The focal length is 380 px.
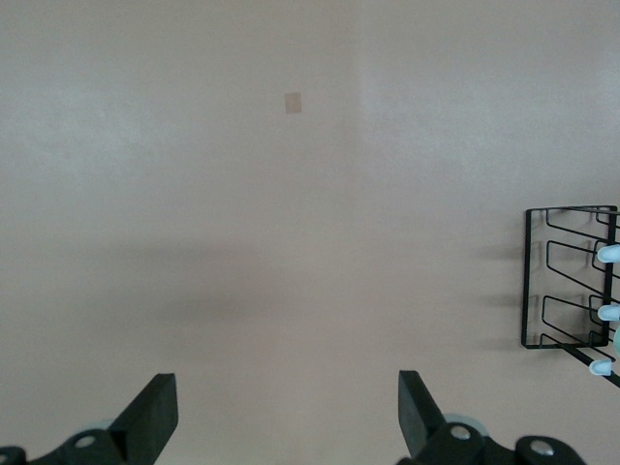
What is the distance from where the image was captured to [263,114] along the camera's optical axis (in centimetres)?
56.6

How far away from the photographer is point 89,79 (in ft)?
1.853

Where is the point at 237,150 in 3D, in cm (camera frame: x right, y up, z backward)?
(-11.5, 13.2, -57.5)

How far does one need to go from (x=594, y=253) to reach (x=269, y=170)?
0.517 metres

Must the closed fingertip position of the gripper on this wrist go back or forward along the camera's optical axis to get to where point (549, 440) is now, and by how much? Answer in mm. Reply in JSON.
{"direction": "back", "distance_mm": 68}

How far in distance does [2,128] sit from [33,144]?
0.170 feet

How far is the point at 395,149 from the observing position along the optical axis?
569mm

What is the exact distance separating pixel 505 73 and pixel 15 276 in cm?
83.5

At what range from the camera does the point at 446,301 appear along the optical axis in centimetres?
60.3

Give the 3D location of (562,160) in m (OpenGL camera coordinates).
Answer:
(0.379, 0.116, -0.565)

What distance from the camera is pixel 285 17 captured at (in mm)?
545

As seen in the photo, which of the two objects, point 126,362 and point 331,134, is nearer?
point 331,134

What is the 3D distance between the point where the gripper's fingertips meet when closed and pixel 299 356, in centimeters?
47.9

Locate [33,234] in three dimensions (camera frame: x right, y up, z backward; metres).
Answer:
(-0.454, 0.003, -0.603)

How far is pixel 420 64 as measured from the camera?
550 millimetres

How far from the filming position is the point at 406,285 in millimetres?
600

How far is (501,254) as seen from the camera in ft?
1.932

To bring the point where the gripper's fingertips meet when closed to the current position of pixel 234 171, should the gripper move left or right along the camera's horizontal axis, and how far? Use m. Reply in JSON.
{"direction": "left", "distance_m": 0.110}

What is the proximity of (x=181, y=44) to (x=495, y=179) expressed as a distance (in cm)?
51.5

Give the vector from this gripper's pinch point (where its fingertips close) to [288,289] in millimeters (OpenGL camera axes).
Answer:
(-30, -22, -442)

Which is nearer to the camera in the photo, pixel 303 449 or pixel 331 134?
pixel 331 134

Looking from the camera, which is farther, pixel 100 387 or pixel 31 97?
pixel 100 387

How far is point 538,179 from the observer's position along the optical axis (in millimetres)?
570

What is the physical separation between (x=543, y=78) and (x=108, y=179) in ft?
2.224

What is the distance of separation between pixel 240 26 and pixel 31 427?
76.0 cm
